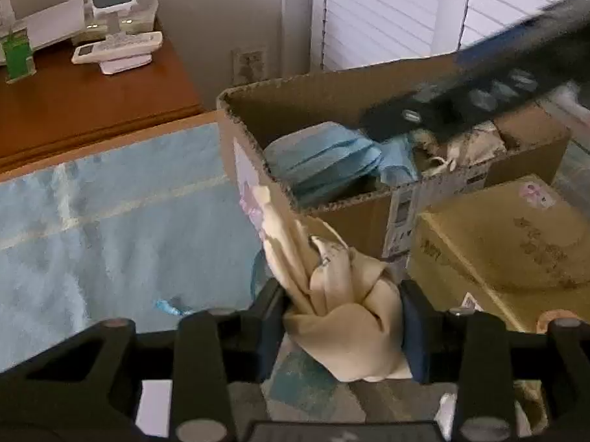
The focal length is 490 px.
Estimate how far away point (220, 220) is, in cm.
33.2
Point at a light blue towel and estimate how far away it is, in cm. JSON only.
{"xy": [48, 253], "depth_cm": 29.0}
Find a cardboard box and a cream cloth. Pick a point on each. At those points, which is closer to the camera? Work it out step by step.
Cardboard box: pixel (509, 250), depth: about 24.4 cm
Cream cloth: pixel (347, 317), depth: about 12.9 cm
Compare the depths: 12.9 < 24.4
Closer: cream cloth
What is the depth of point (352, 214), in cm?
25.9
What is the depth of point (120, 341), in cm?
8.2
